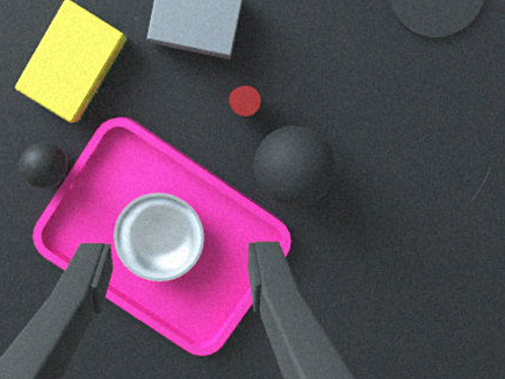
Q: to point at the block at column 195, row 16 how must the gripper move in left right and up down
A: right by 1 mm, up by 31 mm
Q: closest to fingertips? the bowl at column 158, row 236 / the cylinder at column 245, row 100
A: the cylinder
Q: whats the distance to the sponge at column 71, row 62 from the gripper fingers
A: ~308 mm
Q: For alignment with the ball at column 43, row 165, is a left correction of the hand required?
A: yes
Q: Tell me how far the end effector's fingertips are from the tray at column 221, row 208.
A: ~298 mm
